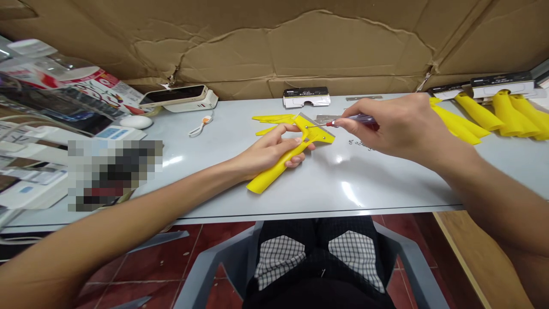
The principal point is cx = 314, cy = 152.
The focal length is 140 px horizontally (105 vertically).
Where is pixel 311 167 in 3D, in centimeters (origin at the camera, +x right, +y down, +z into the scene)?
(-0.5, 3.6, 25.7)

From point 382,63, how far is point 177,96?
21.79 inches

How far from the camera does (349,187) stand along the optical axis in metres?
0.236

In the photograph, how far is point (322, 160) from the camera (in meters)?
0.264

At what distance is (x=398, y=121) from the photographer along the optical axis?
123mm

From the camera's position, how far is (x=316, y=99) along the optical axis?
1.148 ft

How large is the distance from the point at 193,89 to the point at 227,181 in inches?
16.03

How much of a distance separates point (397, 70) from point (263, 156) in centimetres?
42.1

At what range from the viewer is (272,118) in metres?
0.328

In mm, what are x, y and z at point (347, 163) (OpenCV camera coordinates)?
(62, 26, 259)

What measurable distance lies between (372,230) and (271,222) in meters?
0.327

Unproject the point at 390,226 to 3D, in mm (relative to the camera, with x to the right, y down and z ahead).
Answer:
(506, 653, 920)

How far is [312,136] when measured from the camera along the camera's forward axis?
0.253m

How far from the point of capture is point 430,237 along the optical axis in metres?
0.827

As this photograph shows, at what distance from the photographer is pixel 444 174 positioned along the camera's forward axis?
0.159 metres

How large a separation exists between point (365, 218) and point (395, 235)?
0.102 metres

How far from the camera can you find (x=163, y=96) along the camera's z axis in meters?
0.377

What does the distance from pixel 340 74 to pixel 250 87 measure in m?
0.240
